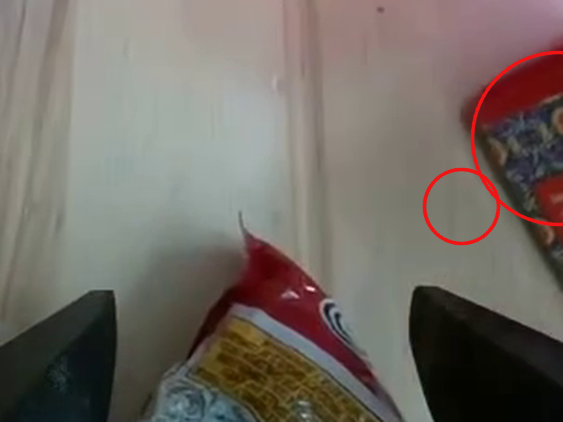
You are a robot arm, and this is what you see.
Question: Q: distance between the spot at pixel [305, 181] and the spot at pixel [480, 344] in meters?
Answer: Roughly 0.055 meters

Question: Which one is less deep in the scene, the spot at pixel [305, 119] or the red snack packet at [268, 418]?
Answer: The red snack packet at [268, 418]

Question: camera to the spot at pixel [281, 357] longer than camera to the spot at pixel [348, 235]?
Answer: No

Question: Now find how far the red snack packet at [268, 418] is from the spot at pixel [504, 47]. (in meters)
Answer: Roughly 0.127 meters

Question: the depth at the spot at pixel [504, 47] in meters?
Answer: Roughly 0.168 meters

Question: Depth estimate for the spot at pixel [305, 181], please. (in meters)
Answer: Roughly 0.135 meters

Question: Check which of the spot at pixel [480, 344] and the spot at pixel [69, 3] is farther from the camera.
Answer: The spot at pixel [69, 3]

